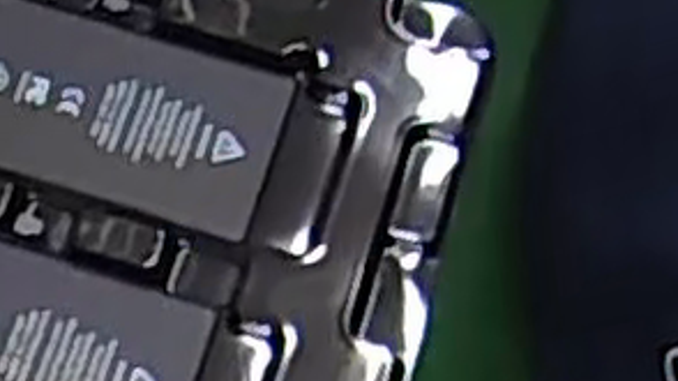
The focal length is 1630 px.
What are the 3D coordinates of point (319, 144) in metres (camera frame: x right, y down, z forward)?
(-0.005, -0.011, 0.377)

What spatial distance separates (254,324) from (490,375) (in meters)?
0.053

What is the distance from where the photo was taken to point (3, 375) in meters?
0.356

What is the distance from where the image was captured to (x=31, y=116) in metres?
0.376

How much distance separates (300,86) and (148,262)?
0.181 feet

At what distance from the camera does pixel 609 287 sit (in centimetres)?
32.4

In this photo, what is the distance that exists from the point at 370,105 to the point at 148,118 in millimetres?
51

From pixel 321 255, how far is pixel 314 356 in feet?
0.077

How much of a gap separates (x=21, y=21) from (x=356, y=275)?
0.100 meters

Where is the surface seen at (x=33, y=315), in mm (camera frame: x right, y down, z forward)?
(-68, 28, 360)

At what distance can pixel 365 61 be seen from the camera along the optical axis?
38.2cm

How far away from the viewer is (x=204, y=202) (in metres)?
0.373

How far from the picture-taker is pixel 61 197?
1.212 feet

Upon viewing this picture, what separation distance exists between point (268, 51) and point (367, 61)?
2.3cm

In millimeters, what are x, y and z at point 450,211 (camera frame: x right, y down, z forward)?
(25, 5, 372)

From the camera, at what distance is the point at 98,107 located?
377 millimetres

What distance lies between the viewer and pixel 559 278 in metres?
0.340

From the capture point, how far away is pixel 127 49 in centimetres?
38.3
